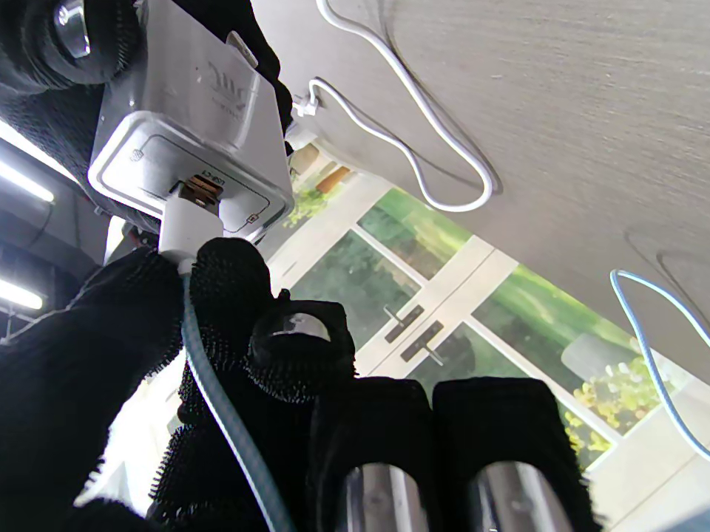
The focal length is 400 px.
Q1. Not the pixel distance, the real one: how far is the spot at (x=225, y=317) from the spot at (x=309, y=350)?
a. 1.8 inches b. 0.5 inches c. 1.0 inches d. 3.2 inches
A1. c.

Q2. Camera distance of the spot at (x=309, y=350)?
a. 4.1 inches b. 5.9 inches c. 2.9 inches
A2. c.

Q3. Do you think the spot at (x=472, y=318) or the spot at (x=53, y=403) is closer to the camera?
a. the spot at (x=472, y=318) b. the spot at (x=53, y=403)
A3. b.

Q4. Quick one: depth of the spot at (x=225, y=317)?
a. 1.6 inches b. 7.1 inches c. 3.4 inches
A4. c.

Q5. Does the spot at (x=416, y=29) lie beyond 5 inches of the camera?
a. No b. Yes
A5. b.

